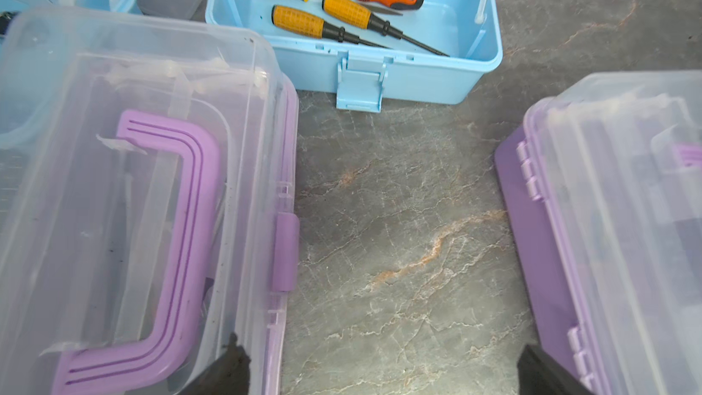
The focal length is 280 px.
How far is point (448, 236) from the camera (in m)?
0.297
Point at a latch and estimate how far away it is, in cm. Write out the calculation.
Position in the image: (361, 72)
Endpoints: (338, 79), (383, 86)
Span in pixels = sqrt((383 - 338)^2 + (86 - 79)^2) = 46 px
True span ≈ 4.6 cm
Depth = focal length * true span / span in pixels = 280 * 4.6 / 46 = 28.0 cm
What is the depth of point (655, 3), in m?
0.458
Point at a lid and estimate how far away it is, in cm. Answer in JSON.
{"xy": [127, 199], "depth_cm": 14.6}
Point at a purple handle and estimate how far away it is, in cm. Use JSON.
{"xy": [96, 372], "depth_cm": 12.2}
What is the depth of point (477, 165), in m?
0.325
